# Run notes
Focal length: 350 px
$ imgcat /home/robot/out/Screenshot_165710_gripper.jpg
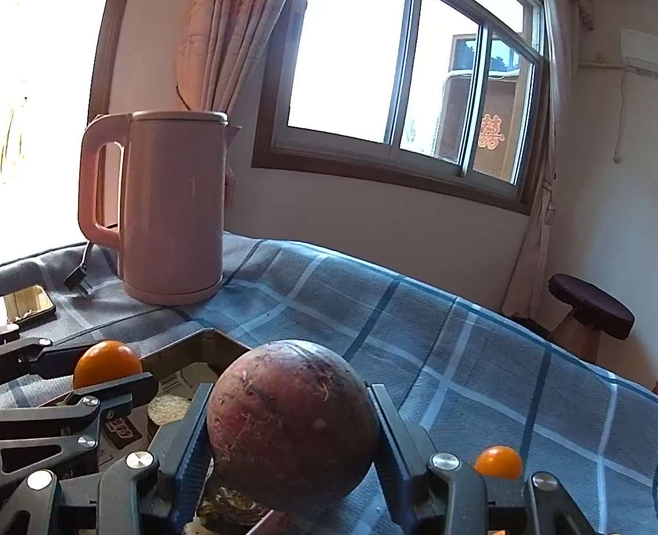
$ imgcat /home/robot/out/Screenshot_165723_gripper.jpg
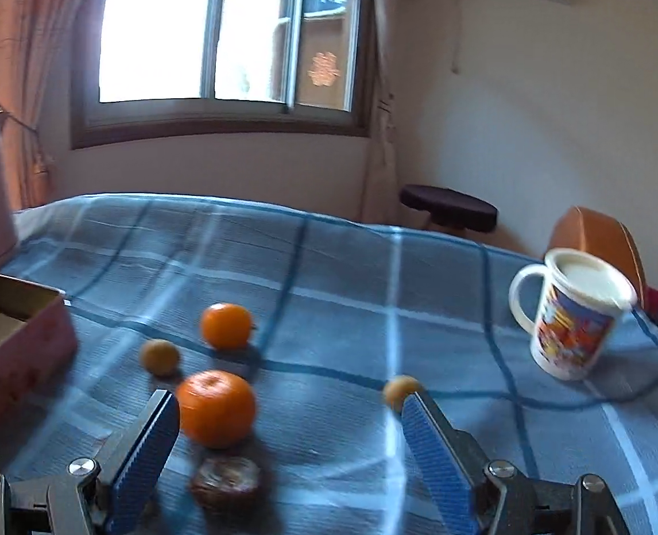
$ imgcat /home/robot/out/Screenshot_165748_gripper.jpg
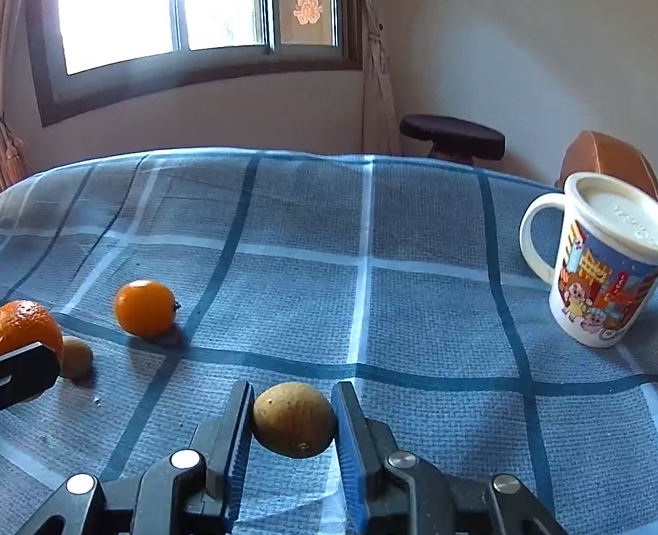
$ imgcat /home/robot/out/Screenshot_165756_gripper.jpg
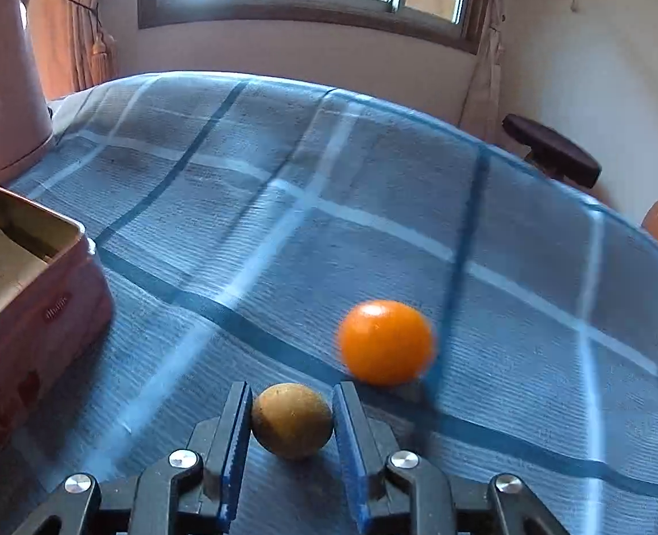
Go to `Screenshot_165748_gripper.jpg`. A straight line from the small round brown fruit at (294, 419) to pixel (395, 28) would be 2563 mm long.
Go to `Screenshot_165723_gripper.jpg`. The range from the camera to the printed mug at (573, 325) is 244 mm.
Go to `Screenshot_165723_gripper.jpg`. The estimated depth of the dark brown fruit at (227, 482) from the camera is 133 mm.
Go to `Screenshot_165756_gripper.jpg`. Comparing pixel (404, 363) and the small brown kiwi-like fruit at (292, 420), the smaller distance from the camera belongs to the small brown kiwi-like fruit at (292, 420).
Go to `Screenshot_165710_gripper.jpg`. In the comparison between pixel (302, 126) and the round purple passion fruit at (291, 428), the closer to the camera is the round purple passion fruit at (291, 428).
